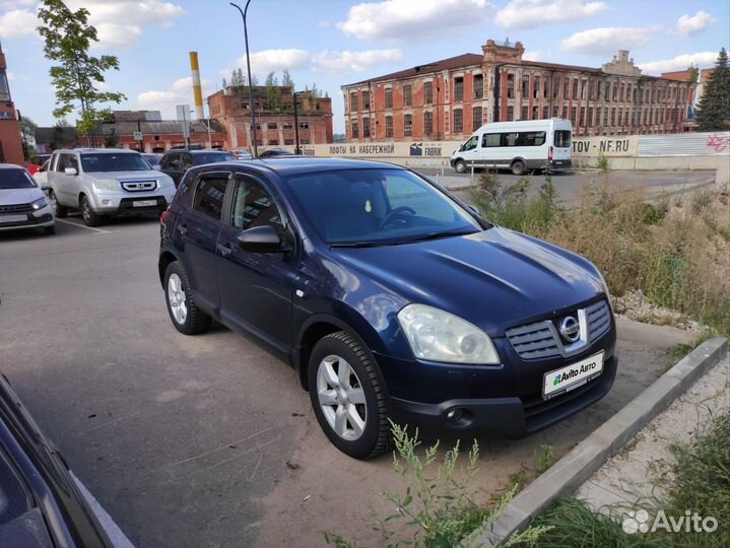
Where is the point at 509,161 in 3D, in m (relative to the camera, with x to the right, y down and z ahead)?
(7.54, -5.87, 27.97)

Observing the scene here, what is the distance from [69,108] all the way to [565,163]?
76.7 feet

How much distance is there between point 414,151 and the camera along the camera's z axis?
38.7 metres

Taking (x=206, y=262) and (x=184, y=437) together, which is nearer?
(x=184, y=437)

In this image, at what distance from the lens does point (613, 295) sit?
570 cm

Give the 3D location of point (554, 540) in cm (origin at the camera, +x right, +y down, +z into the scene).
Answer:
(81, 114, 229)

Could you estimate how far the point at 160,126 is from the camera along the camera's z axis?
77812 millimetres

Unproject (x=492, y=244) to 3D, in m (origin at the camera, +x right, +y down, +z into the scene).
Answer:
(0.90, -0.21, 3.75)

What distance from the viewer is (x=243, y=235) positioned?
11.4 ft

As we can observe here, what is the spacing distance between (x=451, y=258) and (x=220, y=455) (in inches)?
73.6

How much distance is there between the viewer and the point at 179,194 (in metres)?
5.31

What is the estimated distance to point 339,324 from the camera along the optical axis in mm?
3039

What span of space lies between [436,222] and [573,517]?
2.26 m

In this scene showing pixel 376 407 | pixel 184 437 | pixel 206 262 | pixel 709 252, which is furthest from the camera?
pixel 709 252

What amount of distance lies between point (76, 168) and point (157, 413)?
11655 mm

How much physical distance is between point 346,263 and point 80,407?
235 cm

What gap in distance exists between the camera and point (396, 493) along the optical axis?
2904mm

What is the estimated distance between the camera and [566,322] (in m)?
2.95

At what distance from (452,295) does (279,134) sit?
77.8 m

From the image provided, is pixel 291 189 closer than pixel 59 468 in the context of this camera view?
No

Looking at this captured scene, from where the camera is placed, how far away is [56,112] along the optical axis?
76.3ft

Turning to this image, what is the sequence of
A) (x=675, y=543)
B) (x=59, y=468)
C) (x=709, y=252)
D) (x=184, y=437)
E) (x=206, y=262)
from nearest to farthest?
(x=59, y=468) → (x=675, y=543) → (x=184, y=437) → (x=206, y=262) → (x=709, y=252)
